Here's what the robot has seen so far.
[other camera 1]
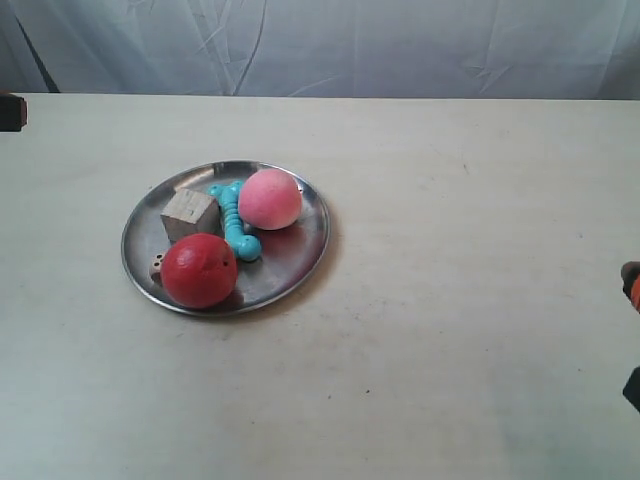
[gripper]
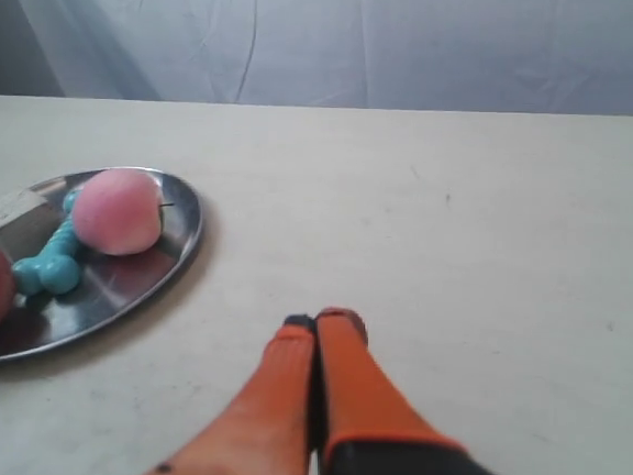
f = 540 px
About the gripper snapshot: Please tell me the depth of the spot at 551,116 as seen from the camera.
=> 61.1 centimetres
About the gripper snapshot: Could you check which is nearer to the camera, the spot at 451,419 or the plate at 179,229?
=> the spot at 451,419
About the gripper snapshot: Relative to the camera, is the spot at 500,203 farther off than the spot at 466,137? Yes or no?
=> no
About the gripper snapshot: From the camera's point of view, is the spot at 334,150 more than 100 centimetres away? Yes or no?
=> no
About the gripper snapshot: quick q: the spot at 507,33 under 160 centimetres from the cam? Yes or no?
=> yes
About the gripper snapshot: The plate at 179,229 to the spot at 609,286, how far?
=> 36.6 centimetres
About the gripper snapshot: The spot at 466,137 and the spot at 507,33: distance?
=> 18.0 centimetres
